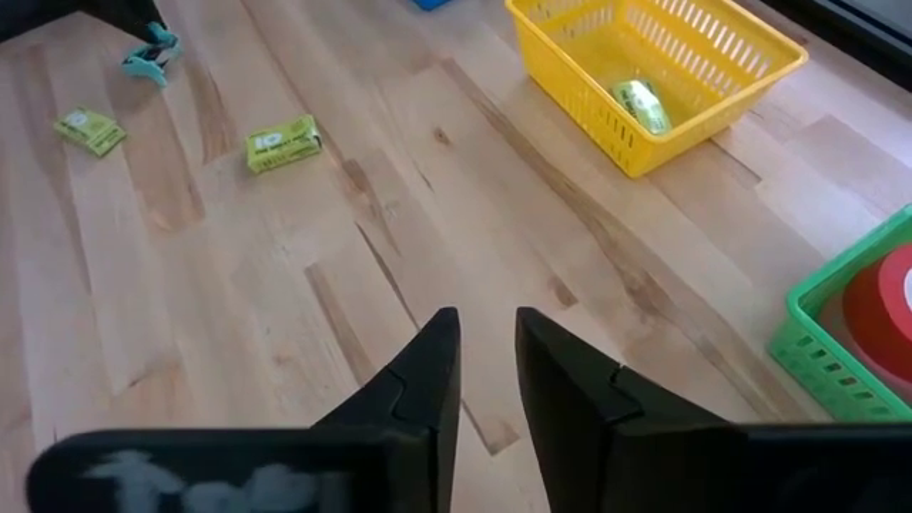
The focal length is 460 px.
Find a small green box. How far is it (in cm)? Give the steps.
Pixel: (280, 144)
Opposite edges: (248, 156), (318, 132)
Span in pixels = sqrt((318 - 248)**2 + (156 - 132)**2) = 74 px
Physical span ~ 5.3 cm
Depth = focal length * physical span / span in pixels = 460 * 5.3 / 74 = 32.9 cm
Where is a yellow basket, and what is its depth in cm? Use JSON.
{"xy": [710, 56], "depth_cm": 30.7}
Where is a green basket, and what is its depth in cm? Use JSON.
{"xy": [847, 389], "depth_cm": 20.0}
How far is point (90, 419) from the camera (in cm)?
26.5
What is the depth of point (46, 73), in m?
0.42
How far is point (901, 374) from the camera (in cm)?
19.9
